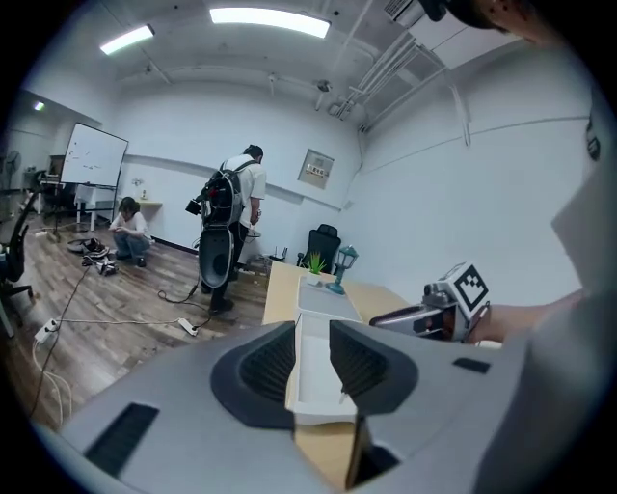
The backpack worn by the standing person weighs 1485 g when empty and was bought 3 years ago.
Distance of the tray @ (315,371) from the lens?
It's about 0.9 ft away.
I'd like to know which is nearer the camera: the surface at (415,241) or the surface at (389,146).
The closer one is the surface at (415,241).
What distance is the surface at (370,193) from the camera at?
The camera is 5.9 ft from the surface at (370,193).
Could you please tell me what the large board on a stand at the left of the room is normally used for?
It is normally used for writing and drawing on with dry-erase pens.
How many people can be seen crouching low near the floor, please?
There is one person crouching near the floor.
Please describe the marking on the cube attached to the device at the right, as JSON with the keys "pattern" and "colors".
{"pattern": "blocky square code", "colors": ["black", "white"]}
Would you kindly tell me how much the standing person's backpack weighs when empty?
The backpack weighs 1485 g when empty.
